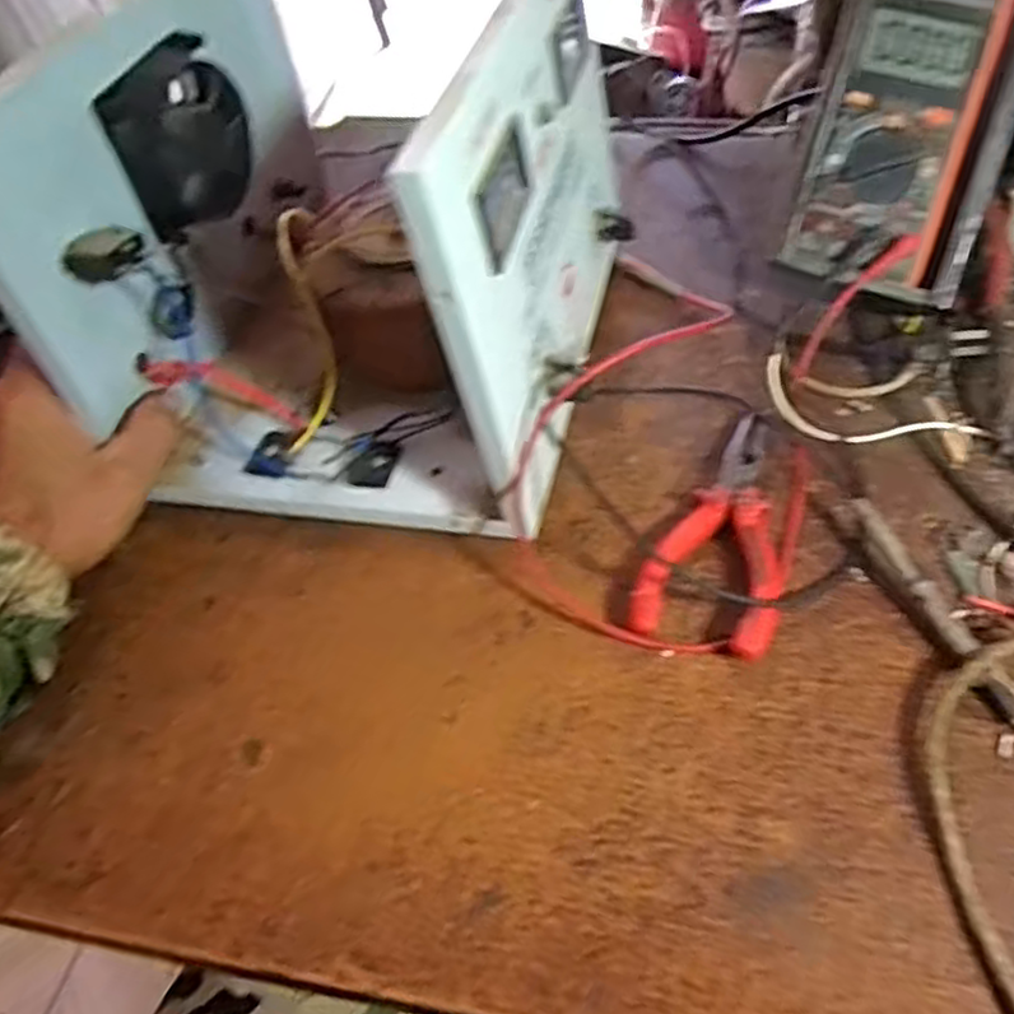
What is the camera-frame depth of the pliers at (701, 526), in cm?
42.9
